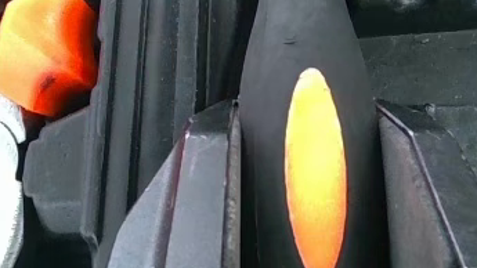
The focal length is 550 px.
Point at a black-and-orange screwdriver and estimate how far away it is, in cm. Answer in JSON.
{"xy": [311, 158], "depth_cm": 7.6}
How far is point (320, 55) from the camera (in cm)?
8.2
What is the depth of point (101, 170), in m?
0.100
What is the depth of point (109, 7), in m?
0.109
